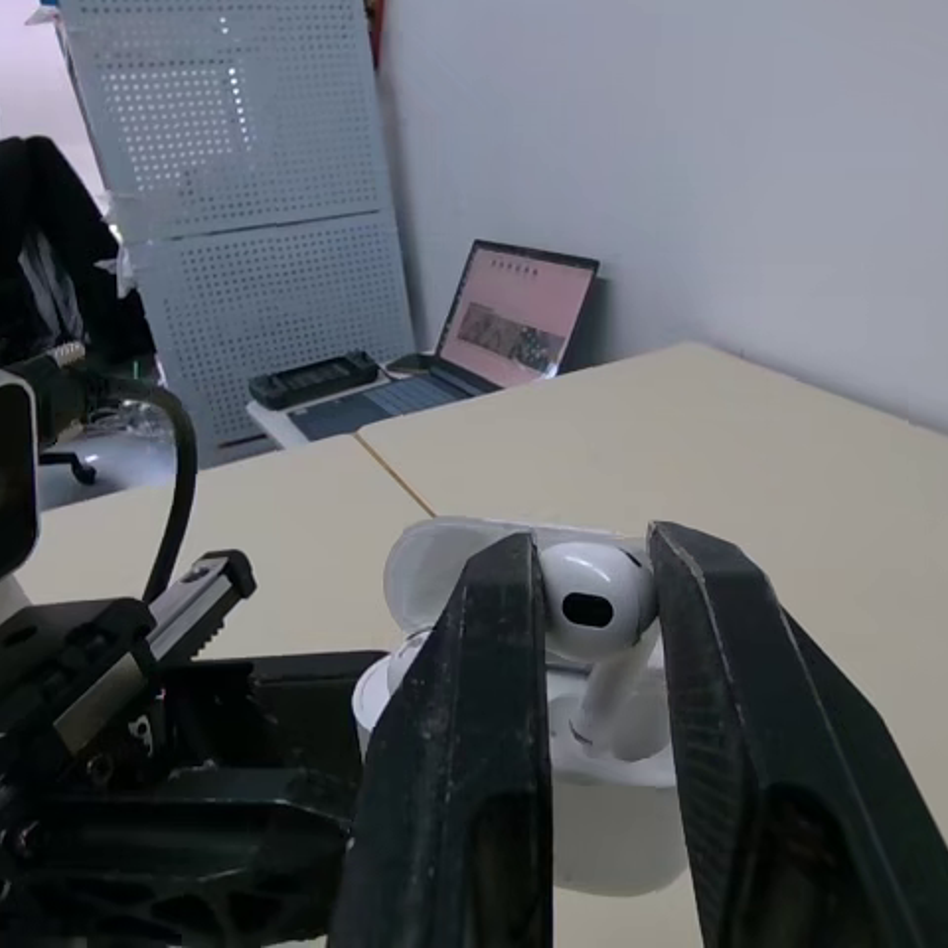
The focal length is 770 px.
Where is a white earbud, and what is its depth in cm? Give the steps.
Pixel: (601, 593)
Edges: (595, 544), (609, 735)
Span in the image = sqrt((609 - 595)^2 + (735 - 544)^2) = 192 px
Physical span: about 2.6 cm
Depth = focal length * physical span / span in the image = 770 * 2.6 / 192 = 10.4 cm
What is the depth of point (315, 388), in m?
1.100
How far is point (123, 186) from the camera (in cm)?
112.9
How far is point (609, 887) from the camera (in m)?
0.110
